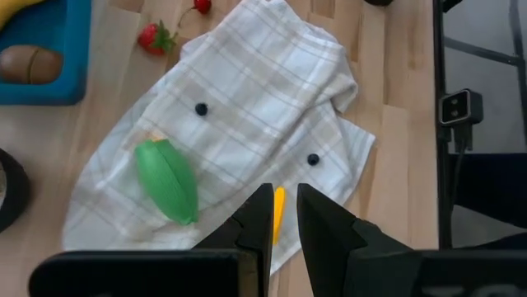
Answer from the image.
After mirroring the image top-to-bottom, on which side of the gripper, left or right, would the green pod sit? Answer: left
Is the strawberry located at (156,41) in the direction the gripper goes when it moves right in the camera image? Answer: no
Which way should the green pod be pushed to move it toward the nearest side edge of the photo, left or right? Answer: left
